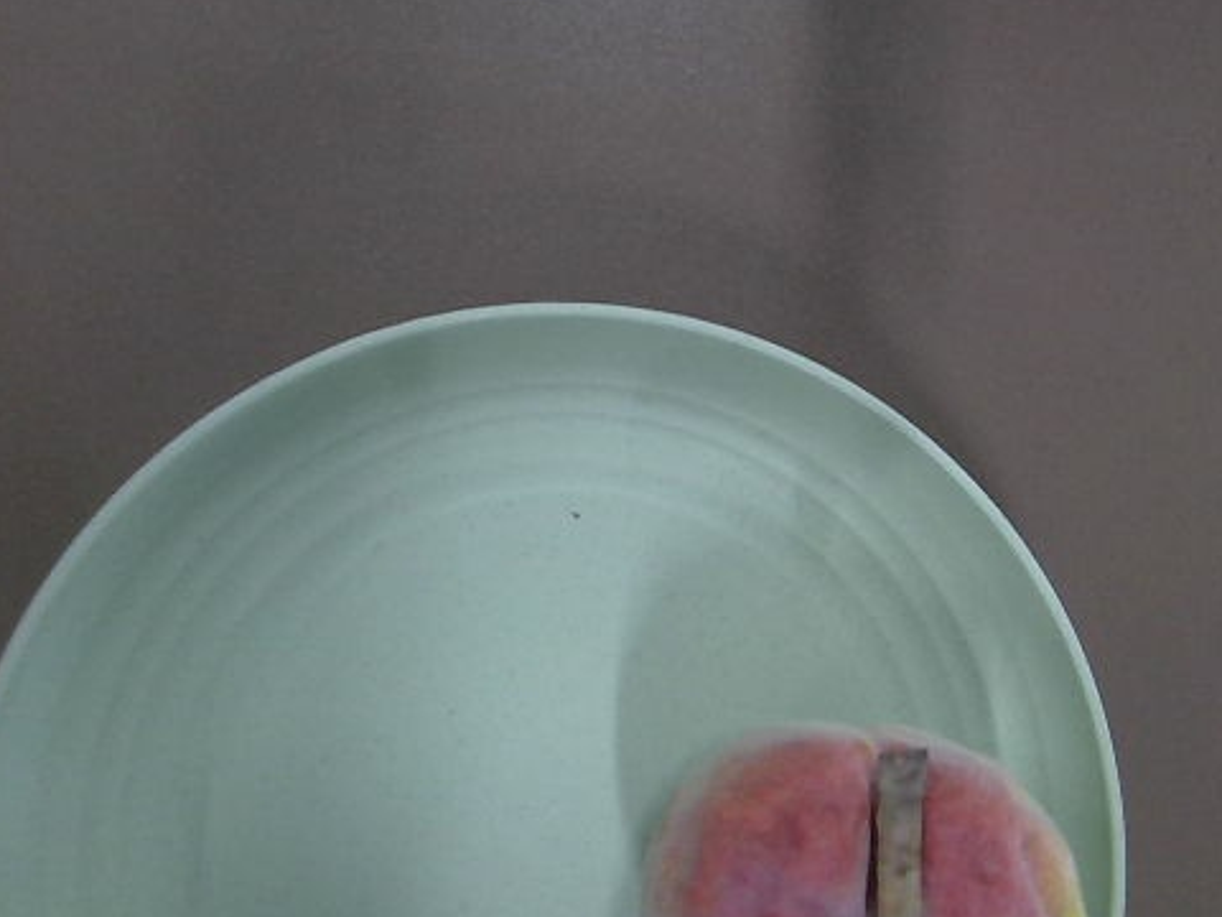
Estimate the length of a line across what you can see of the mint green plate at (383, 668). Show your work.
Physical size ≈ 20.2 cm
Opposite edges: (24, 624), (1067, 624)
Size in the image = 1067 − 24 = 1043 px
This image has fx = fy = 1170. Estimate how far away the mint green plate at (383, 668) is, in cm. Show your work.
Distance = focal length × physical size ÷ size in the image = 1170 × 20.2 ÷ 1043 = 22.7 cm
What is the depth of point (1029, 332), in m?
0.271
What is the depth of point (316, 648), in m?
0.244
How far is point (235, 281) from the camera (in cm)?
25.1
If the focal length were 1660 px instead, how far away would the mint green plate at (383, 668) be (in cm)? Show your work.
Distance = focal length × physical size ÷ size in the image = 1660 × 20.2 ÷ 1043 = 32.1 cm
